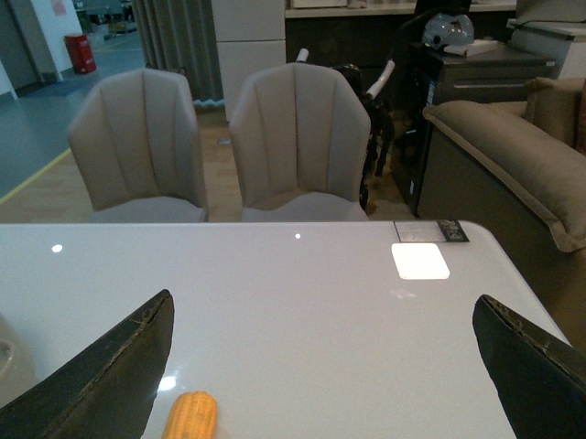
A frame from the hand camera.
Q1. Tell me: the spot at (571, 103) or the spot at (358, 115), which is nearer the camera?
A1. spot at (358, 115)

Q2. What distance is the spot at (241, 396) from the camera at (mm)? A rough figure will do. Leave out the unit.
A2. 455

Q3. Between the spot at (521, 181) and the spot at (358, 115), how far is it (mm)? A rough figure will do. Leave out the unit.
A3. 531

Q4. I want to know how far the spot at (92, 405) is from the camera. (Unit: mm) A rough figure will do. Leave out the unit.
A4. 66

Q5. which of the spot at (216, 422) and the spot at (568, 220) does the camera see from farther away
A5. spot at (568, 220)

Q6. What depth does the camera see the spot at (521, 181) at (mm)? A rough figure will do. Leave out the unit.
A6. 1084

